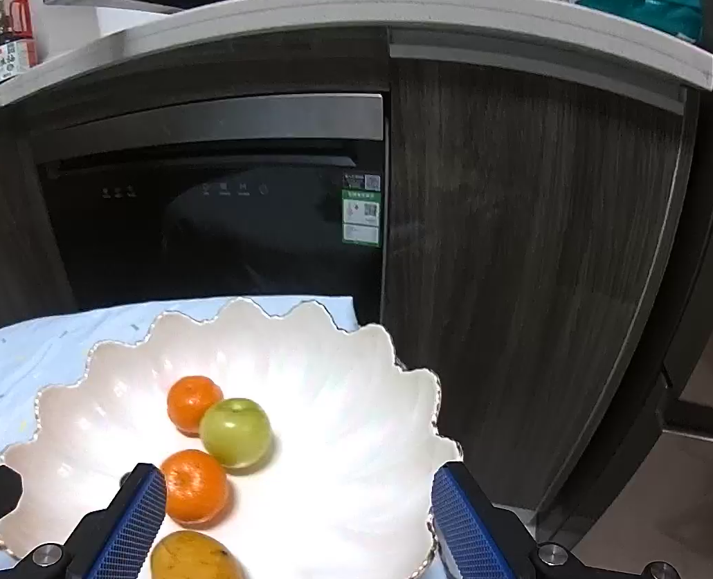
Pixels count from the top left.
sensor-to-surface at [129, 32] distance - 39.2 centimeters
sensor-to-surface at [314, 191] distance - 48.0 centimeters
sensor-to-surface at [437, 62] distance - 37.6 centimeters
sensor-to-surface at [79, 267] distance - 65.1 centimeters
